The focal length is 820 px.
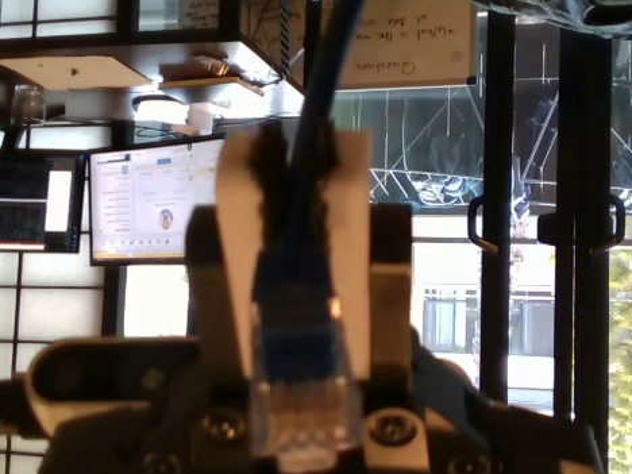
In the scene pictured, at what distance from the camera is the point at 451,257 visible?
10.283 ft

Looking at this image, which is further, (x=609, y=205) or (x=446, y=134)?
(x=446, y=134)

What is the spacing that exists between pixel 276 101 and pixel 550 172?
1.242 m

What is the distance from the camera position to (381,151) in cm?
302.9

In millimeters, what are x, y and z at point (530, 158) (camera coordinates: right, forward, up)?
(762, 2903, 279)

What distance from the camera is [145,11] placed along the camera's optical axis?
2.566 metres

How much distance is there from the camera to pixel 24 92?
207.4 cm

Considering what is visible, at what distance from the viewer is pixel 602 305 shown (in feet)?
7.823

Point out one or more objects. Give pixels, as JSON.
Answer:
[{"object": "cable", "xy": [331, 57]}, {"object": "clear plug", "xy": [304, 395]}]

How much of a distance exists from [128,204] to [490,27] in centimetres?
134.9

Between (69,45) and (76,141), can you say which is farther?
(76,141)

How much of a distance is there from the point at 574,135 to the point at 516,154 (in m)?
0.358

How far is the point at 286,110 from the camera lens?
212.6 cm

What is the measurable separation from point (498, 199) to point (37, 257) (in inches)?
57.62

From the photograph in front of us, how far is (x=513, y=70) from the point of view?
2.870 metres

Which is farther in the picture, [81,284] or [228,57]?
[81,284]

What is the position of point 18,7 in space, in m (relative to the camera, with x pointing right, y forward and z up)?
(-0.908, 2.595, 0.701)

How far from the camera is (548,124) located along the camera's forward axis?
2.892 meters
